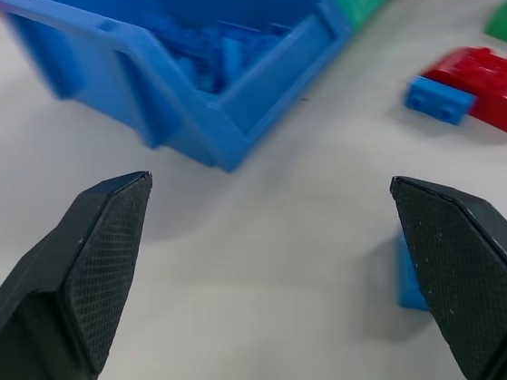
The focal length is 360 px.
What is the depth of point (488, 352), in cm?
6.3
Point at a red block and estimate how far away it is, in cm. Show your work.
Location: (503, 82)
Endpoints: (470, 114), (498, 56)
Size in pixels = √((498 - 470)² + (114 - 56)²) = 64 px
Actual size ≈ 3.5 cm
Distance = focal length · actual size / size in pixels = 360 · 3.5 / 64 = 19.7 cm
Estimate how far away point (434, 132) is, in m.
0.19
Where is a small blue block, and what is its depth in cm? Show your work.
Location: (431, 98)
Endpoints: (408, 89), (468, 112)
Size in pixels = √((468 - 408)² + (112 - 89)²) = 64 px
Actual size ≈ 3.3 cm
Distance = focal length · actual size / size in pixels = 360 · 3.3 / 64 = 18.6 cm
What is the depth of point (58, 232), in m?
0.07
